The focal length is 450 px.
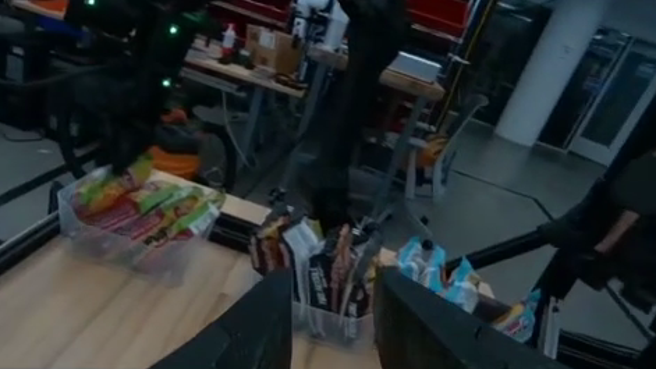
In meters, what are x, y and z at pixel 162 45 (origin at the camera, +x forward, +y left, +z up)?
(0.485, 0.179, 0.150)

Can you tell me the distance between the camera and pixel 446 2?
4231 millimetres

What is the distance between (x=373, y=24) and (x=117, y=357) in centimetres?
49.7

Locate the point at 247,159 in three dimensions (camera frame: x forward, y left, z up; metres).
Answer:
(3.175, 0.574, 0.174)

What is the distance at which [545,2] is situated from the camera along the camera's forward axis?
508.7 centimetres

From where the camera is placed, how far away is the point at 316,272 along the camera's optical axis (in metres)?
0.566

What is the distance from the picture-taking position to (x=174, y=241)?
0.572m

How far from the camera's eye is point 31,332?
1.482 ft

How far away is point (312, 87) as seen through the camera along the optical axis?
2801mm

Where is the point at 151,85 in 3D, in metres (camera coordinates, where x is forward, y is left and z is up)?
(0.492, 0.196, 0.109)

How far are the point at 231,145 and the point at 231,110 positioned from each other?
1.806 ft

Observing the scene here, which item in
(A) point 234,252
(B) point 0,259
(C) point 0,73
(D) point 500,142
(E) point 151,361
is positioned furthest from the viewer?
(D) point 500,142

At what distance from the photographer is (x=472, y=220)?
11.823 feet

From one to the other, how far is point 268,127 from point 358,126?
2.971m

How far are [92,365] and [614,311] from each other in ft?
11.286

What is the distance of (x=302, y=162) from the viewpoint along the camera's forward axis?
0.694 meters

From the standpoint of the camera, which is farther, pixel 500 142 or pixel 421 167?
pixel 500 142

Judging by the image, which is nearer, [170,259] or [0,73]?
[170,259]

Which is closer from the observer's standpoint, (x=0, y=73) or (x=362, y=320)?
(x=362, y=320)

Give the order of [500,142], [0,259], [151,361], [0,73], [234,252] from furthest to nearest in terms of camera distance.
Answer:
[500,142] > [0,73] > [234,252] > [0,259] > [151,361]

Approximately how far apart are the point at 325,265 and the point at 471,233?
9.782 feet

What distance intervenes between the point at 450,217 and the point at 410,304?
11.579ft

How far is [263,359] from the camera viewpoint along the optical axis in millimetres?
64
